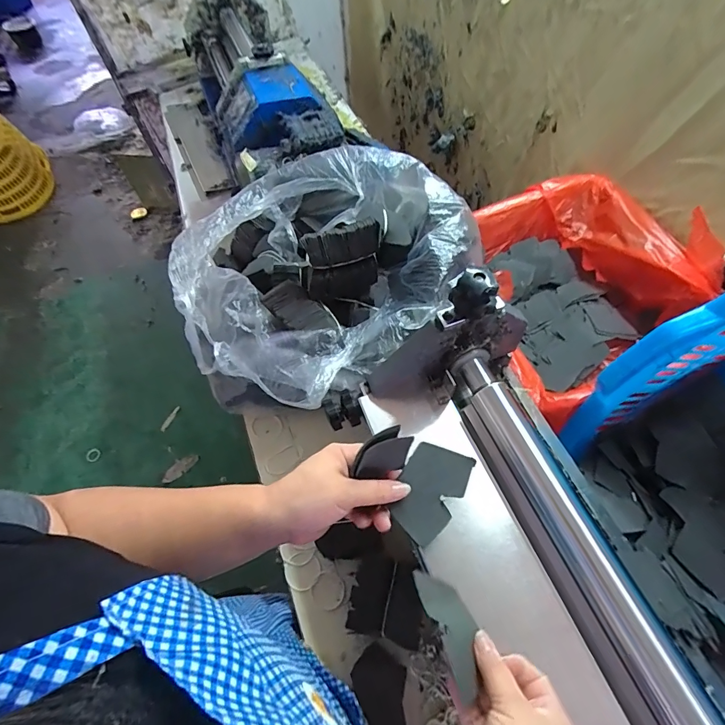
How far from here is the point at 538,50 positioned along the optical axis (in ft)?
2.232

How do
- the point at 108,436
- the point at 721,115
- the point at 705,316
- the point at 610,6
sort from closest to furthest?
the point at 705,316, the point at 721,115, the point at 610,6, the point at 108,436

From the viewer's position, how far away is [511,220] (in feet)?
2.335

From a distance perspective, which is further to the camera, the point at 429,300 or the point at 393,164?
the point at 393,164

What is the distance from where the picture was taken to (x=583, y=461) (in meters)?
0.538

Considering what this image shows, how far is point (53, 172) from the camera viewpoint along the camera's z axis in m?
1.686

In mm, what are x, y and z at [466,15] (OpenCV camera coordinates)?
(208, -694, 799)

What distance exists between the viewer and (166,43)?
0.983 m

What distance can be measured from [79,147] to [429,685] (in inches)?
89.13

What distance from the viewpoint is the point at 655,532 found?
1.539 ft

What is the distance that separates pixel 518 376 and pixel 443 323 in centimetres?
20.1

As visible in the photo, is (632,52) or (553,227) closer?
(632,52)

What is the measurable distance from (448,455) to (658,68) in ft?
1.955

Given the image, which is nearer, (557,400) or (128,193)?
(557,400)

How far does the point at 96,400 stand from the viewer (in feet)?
4.529

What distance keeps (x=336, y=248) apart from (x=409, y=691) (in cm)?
54.5

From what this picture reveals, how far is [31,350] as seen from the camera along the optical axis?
146.5 centimetres

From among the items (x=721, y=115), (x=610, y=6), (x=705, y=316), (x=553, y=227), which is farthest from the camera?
(x=553, y=227)

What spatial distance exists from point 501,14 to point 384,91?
563 millimetres

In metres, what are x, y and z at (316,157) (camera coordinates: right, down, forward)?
(-0.069, -0.309, 0.603)

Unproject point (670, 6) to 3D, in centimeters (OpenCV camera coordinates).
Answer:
(37.9, -43.8, 49.1)

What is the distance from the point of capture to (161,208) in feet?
5.655

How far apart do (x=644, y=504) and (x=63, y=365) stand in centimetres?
171.1
